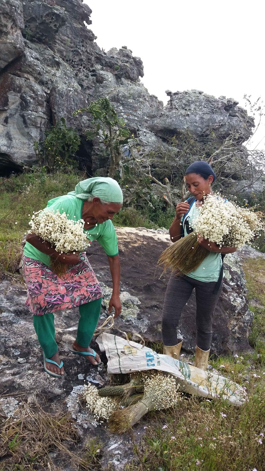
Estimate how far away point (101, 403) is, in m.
2.104
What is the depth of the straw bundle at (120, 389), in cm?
227.1
